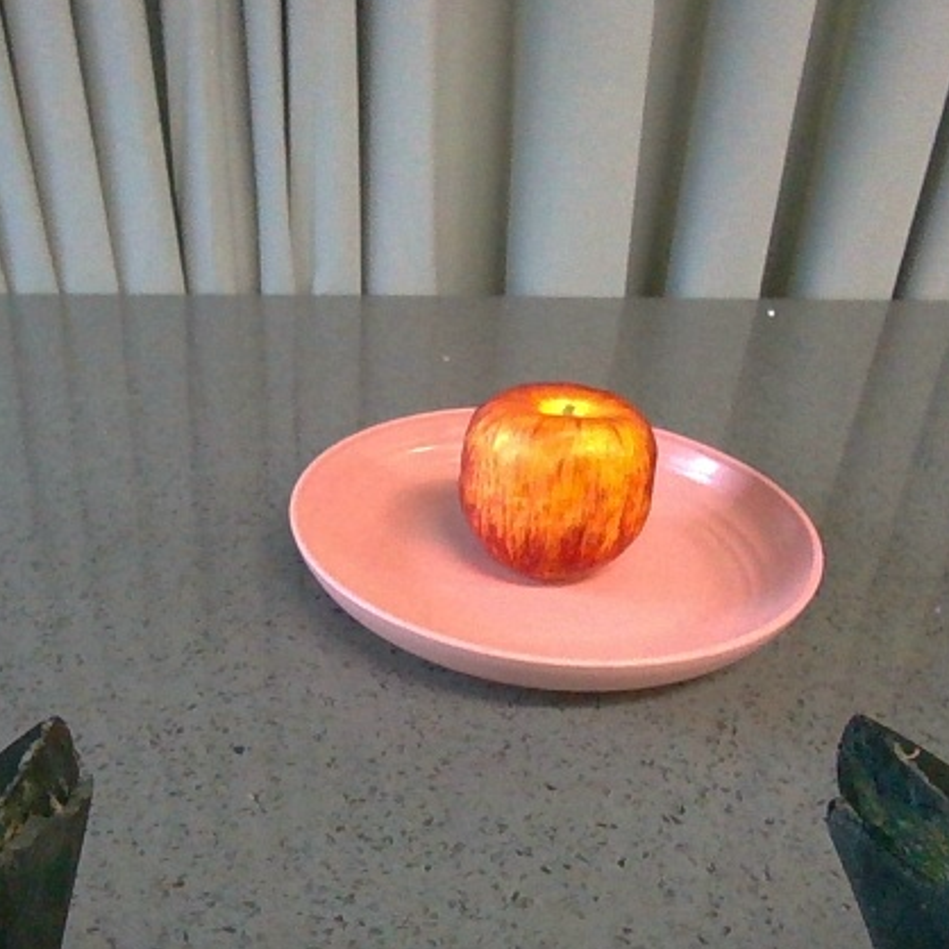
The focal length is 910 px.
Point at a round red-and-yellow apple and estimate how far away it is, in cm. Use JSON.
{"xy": [559, 457], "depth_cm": 29.3}
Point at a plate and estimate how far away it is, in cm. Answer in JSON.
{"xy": [720, 570], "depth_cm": 33.2}
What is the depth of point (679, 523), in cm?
36.4
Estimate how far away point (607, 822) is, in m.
0.239
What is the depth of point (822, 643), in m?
0.312
